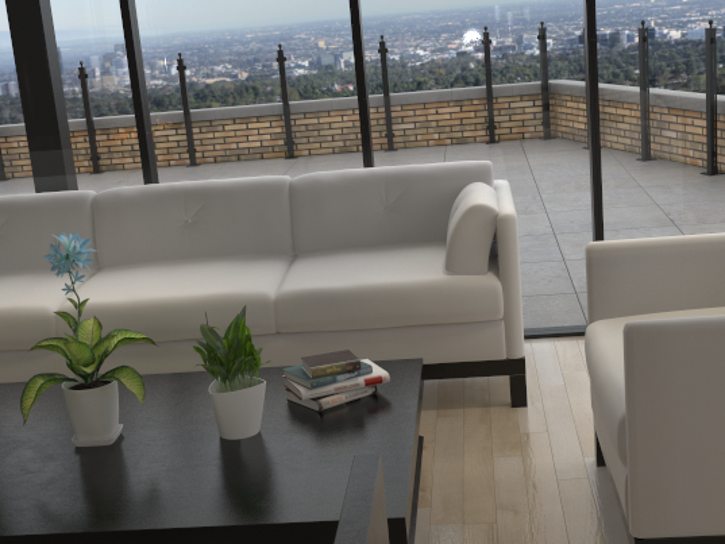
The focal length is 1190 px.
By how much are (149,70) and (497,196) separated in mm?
1674

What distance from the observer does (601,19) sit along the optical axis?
199 inches

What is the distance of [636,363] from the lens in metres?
2.82

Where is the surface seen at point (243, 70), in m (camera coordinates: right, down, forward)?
(-0.52, -0.88, 5.23)

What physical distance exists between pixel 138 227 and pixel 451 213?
133 cm

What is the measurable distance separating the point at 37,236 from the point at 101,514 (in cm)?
235

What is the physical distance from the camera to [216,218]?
5.00 metres

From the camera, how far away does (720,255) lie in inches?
145

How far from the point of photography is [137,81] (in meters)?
5.23

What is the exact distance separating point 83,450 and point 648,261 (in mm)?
1804

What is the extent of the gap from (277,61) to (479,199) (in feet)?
4.24

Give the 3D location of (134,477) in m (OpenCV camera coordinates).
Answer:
(-0.62, 0.56, 3.21)

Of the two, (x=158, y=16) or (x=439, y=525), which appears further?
(x=158, y=16)

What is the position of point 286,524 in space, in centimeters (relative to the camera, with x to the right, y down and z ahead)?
(-18, 61, 284)

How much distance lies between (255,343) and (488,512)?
1279 millimetres

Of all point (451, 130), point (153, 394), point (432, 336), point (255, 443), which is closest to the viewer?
point (255, 443)

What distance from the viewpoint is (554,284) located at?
534 centimetres

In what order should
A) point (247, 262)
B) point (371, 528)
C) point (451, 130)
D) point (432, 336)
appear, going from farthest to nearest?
point (451, 130) > point (247, 262) > point (432, 336) > point (371, 528)

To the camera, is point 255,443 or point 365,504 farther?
point 255,443

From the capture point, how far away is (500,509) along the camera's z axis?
3.63 m

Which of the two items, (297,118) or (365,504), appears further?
(297,118)

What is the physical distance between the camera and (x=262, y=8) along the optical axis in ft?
16.9

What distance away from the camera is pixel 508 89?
16.9 feet
